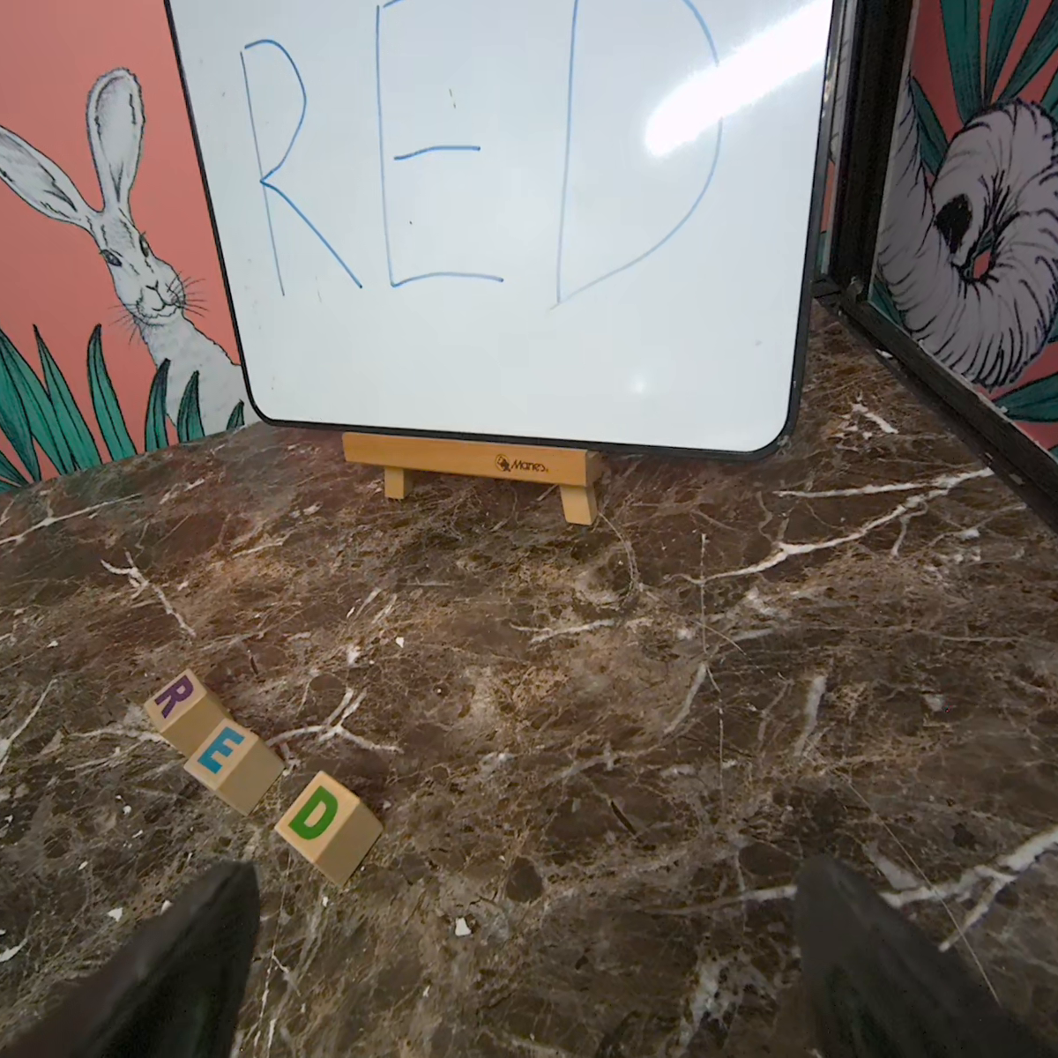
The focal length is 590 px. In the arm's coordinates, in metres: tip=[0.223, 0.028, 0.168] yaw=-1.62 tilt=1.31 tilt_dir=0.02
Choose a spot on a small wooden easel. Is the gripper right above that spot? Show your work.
Small wooden easel: pixel (566, 468)
Going straight down, the gripper lands: below the picture
Offset right in the picture ≈ -0.001 m
Offset up in the picture ≈ 0.258 m
Picture right, in the arm's axes = (cos(yaw), sin(yaw)) = (cos(-1.62), sin(-1.62)) = (-0.049, -0.999)
Picture up, in the arm's axes = (-sin(yaw), cos(yaw)) = (0.999, -0.049)
Move = offset right × picture right + offset up × picture up = -0.001 × (-0.049, -0.999) + 0.258 × (0.999, -0.049) = (0.258, -0.012) m
New position = tip + move = (0.223, 0.028) + (0.258, -0.012) = (0.481, 0.016) m
Distance to move = √(0.258² + (-0.012)²) = 0.258 m
Lined up (within 0.02 m)? 0.258 ≥ 0.02, so no
